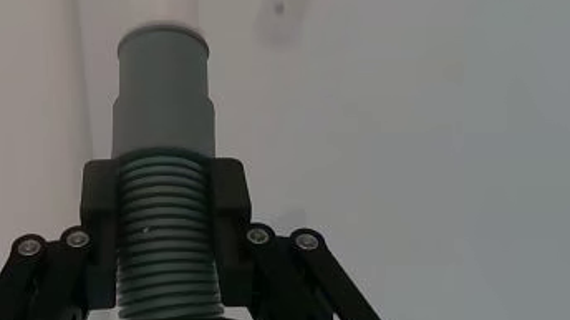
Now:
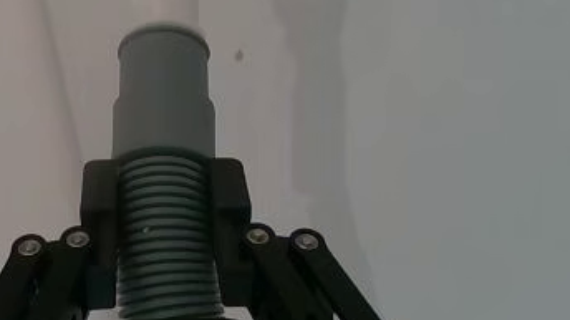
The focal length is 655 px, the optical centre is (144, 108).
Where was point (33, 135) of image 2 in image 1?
[50, 64]
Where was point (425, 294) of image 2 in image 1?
[461, 278]
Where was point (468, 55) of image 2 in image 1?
[548, 44]
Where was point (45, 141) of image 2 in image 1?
[62, 72]
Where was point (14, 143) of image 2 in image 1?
[28, 70]
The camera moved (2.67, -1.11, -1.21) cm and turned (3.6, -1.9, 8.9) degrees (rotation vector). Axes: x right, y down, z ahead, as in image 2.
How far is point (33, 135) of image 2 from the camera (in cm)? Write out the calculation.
In image 1: (50, 64)
Lens distortion: small
Corrected for the turn = (50, 64) rotated by (-3.6, 1.9, -8.9) degrees = (70, 118)
Parallax in x = 70 − 33 = 37 px
Pixels from centre = 70 − 144 = -74 px
Depth = (focal length × move right − pixels from centre × move ahead) ÷ parallax = (655 × 2.67 − (-74) × (-1.21)) ÷ 37 = (1748.85 − 89.54) ÷ 37 = 1659.31 ÷ 37 = 44.8 cm
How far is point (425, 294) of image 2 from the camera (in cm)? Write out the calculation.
In image 1: (461, 278)
Lens distortion: small
Corrected for the turn = (461, 278) rotated by (-3.6, 1.9, -8.9) degrees = (520, 271)
Parallax in x = 520 − 425 = 95 px
Pixels from centre = 520 − 144 = 376 px
Depth = (focal length × move right − pixels from centre × move ahead) ÷ parallax = (655 × 2.67 − 376 × (-1.21)) ÷ 95 = (1748.85 − (-454.96)) ÷ 95 = 2203.81 ÷ 95 = 23.2 cm
